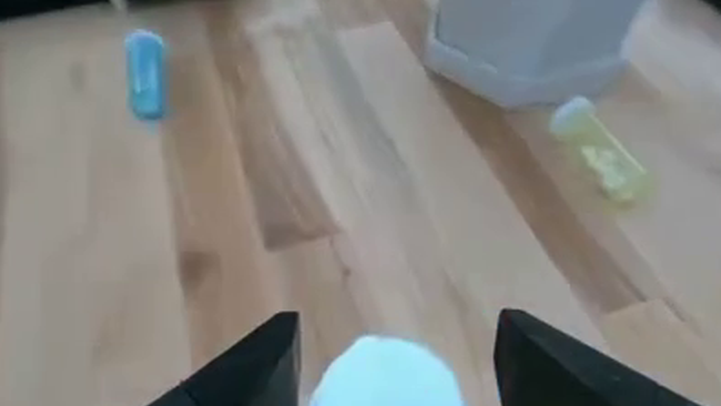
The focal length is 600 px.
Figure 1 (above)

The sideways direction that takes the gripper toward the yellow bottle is right.
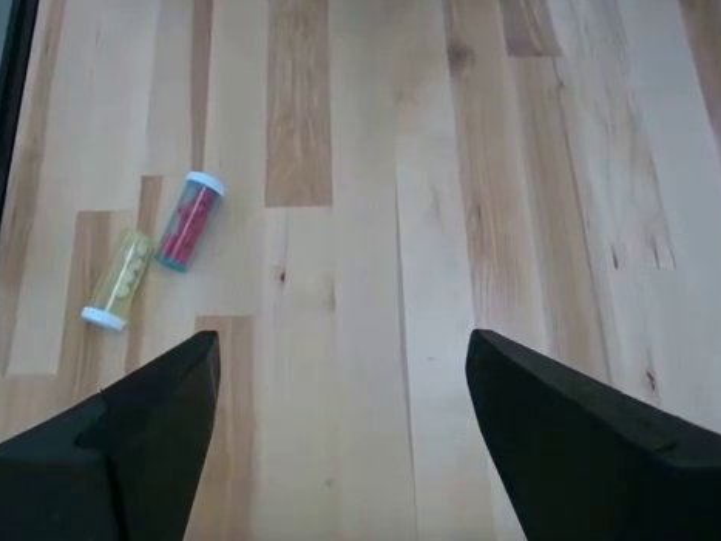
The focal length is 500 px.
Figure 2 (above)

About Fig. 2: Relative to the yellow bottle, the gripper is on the right.
